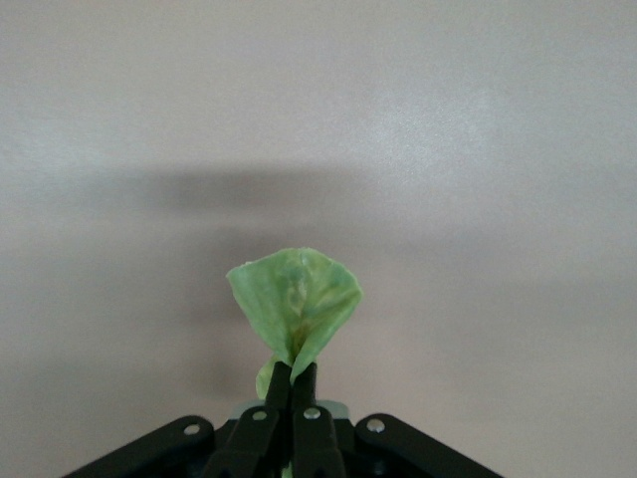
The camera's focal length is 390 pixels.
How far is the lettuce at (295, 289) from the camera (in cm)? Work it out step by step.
Actual span ≈ 4.4 cm
Edges: (285, 249), (314, 360)
Span in the image = √((314 - 285)² + (360 - 249)²) = 115 px
Distance = focal length · actual span / span in the image = 390 · 4.4 / 115 = 14.9 cm
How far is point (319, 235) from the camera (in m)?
0.289
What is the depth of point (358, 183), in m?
0.281
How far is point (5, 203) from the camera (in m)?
0.293
